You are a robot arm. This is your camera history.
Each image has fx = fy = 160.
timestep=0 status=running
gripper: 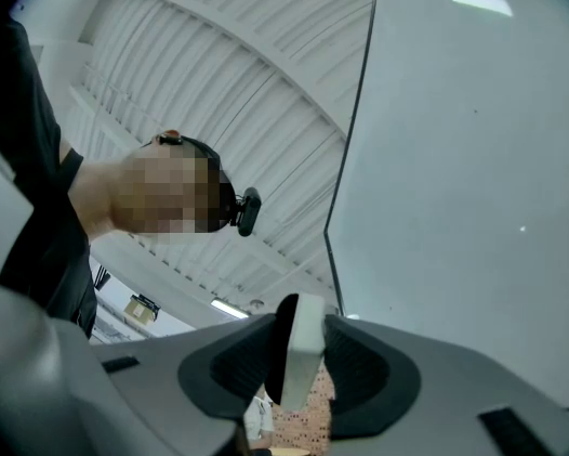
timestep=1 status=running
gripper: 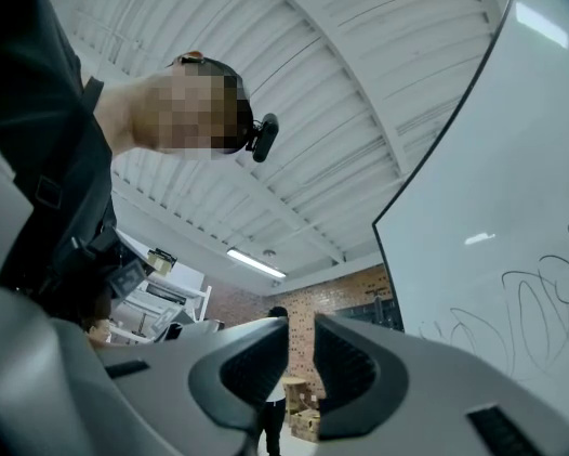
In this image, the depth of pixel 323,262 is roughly 10.7 ft.
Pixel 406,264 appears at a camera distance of 1.4 ft.
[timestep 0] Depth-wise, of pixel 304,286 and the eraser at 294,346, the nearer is the eraser at 294,346.
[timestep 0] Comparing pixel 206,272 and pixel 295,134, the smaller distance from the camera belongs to pixel 295,134.
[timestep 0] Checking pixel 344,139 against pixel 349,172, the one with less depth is pixel 349,172.
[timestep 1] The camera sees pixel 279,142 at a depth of 5.2 ft.
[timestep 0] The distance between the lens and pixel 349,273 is 0.8 ft.
